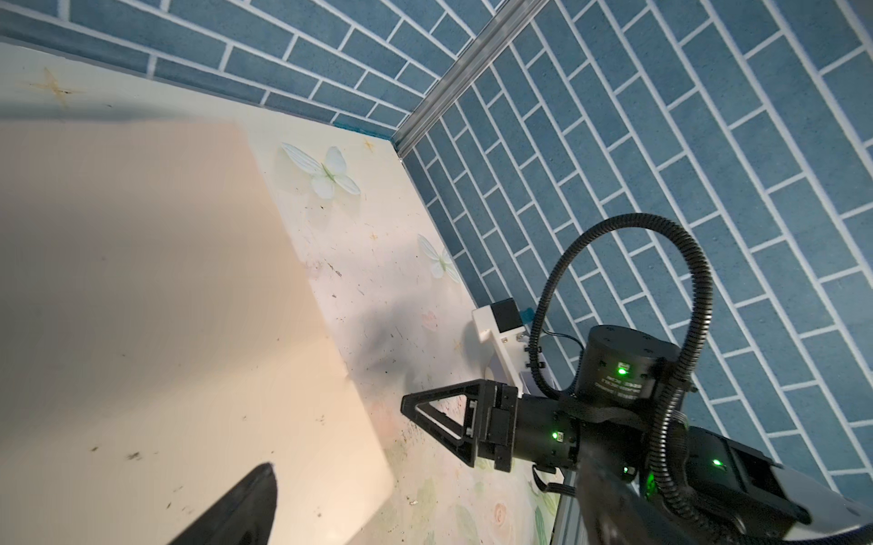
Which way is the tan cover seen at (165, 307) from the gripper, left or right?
Looks like left.
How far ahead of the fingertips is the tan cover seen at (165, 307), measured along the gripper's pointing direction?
15.2 cm from the fingertips.
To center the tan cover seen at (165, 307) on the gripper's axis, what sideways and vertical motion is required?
Go 20.3 cm to the left and 2.8 cm down.
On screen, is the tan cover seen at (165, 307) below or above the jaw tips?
The tan cover seen at (165, 307) appears above the jaw tips in the picture.
